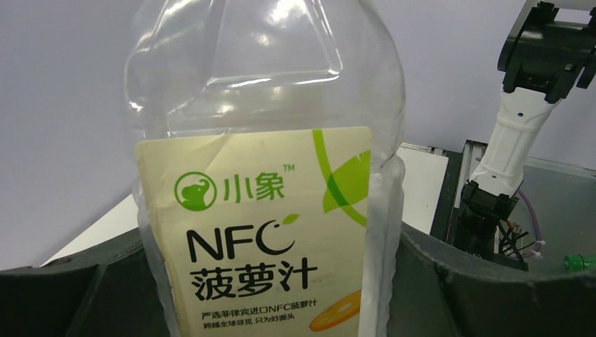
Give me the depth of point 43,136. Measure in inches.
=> 23 in.
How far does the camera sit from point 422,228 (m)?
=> 0.63 m.
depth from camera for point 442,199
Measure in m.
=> 0.69 m.
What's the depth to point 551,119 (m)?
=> 0.69 m.
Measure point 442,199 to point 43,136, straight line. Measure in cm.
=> 84 cm.
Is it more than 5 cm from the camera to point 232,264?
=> Yes.
